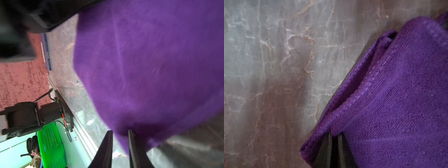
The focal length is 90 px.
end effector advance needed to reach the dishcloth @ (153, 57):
0.8 cm
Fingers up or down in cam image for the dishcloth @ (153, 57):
up
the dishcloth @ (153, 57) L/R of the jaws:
right
